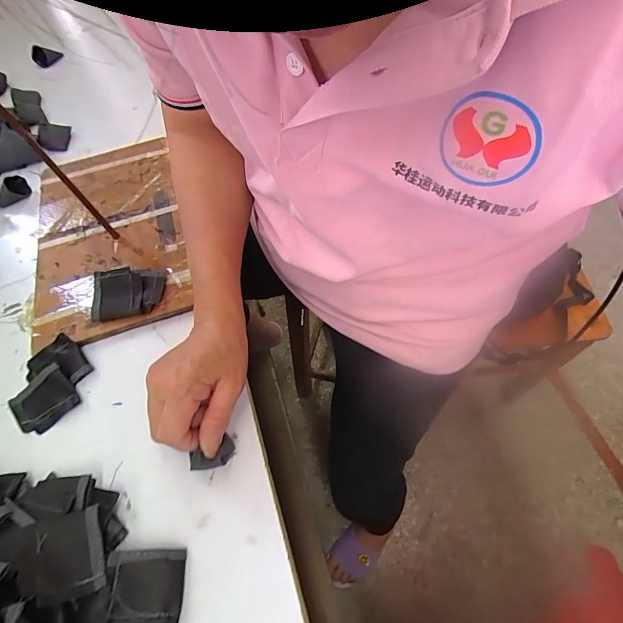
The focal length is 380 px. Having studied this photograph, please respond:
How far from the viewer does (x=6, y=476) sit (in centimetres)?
30.3

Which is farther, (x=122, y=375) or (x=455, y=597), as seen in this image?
(x=455, y=597)

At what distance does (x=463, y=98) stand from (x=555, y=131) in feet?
0.14

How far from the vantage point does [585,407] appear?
1.03 meters

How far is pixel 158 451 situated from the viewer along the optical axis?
0.31m

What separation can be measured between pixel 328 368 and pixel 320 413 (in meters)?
0.14

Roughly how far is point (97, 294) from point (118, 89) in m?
0.52

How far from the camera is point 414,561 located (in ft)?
2.83

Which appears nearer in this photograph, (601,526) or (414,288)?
(414,288)

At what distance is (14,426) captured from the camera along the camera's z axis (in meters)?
0.33

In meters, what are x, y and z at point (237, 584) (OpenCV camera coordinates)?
(-0.051, 0.190, 0.262)

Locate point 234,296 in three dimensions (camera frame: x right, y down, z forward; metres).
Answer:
(-0.067, -0.013, 0.331)

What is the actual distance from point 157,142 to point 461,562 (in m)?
1.03

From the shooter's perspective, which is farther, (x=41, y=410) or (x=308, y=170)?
(x=41, y=410)

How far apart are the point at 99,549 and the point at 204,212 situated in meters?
0.27

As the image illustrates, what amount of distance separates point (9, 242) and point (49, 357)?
0.632 feet

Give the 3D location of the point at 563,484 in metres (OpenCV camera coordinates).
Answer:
(0.629, 0.431, 0.939)

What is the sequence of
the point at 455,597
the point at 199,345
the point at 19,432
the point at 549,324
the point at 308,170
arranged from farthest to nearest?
1. the point at 455,597
2. the point at 549,324
3. the point at 19,432
4. the point at 199,345
5. the point at 308,170

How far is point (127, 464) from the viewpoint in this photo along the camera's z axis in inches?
12.17

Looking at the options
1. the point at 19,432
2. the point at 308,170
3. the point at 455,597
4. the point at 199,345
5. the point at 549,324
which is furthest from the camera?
the point at 455,597

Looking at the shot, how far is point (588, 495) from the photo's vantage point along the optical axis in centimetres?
92.0

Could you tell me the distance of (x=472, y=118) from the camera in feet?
0.57

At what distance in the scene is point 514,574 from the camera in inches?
33.09
